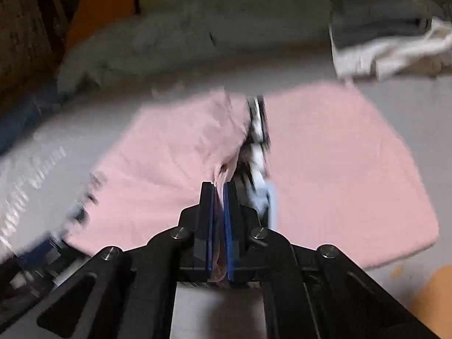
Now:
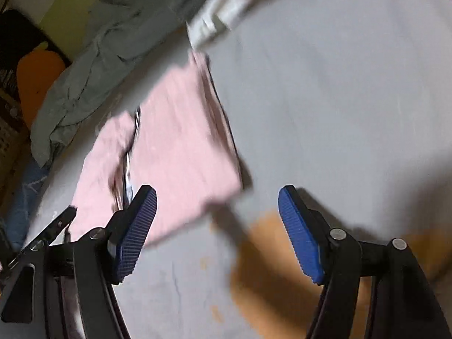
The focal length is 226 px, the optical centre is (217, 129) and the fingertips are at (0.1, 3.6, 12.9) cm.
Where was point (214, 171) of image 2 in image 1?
[428, 217]
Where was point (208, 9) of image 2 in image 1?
[369, 50]
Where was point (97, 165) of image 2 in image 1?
[194, 133]
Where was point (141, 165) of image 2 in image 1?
[285, 170]
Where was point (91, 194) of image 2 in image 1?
[183, 161]
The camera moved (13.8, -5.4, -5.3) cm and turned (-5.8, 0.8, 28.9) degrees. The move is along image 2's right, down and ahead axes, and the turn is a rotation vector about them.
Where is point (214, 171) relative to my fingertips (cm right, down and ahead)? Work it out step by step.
Match in image 1: (428, 217)
Lens distortion: too large to triangulate
Depth by eye ≈ 15.6 cm
Right of the camera = (x − centre x) × depth / focal length = (214 − 217) × 15.6 / 226 = -0.2 cm
Down from the camera = (y − centre y) × depth / focal length = (171 − 129) × 15.6 / 226 = 2.9 cm
Offset = (right, down, depth) − fingertips = (-0.2, 2.9, 15.6) − (0.1, 3.6, 12.9) = (-0.3, -0.7, 2.7) cm
Between the fingers? no
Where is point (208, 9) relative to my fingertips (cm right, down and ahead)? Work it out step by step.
Match in image 1: (369, 50)
Lens distortion: too large to triangulate
Depth by eye ≈ 28.9 cm
Right of the camera ≈ -1.3 cm
Down from the camera ≈ -17.2 cm
Offset = (right, down, depth) − fingertips = (-1.3, -17.2, 28.9) − (0.1, 3.6, 12.9) = (-1.4, -20.8, 16.0) cm
Between the fingers? no
